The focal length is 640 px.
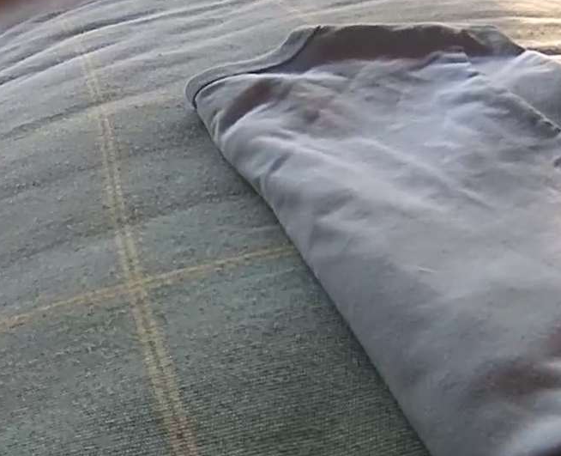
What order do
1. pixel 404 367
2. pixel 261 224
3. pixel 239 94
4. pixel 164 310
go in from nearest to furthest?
pixel 404 367, pixel 164 310, pixel 261 224, pixel 239 94

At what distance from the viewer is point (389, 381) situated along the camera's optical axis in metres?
0.20

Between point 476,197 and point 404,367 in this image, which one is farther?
point 476,197

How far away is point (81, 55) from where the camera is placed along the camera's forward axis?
45.5 cm

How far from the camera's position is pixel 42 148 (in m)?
0.34

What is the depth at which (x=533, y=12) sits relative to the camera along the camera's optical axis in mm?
465

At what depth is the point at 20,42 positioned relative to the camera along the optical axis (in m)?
0.50

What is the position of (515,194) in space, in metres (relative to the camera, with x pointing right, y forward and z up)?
(0.100, 0.259, 0.017)

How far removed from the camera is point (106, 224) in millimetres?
284

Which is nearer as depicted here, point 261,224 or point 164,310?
point 164,310

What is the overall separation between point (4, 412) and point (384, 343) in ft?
0.44

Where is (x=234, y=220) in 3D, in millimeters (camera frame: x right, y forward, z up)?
(-20, 283, 3)

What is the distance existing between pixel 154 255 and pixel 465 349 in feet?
0.45

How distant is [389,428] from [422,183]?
0.11 metres

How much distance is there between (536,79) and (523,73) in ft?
0.04

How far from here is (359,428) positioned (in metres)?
0.20

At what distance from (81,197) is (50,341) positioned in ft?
0.31

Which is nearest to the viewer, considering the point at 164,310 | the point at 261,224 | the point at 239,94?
the point at 164,310

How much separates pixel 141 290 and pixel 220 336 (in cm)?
4.2

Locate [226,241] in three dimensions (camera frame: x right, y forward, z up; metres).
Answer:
(-0.023, 0.271, -0.006)

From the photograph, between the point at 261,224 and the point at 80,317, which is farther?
the point at 261,224

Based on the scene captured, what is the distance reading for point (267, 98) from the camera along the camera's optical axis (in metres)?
0.33

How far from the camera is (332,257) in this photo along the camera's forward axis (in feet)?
0.76
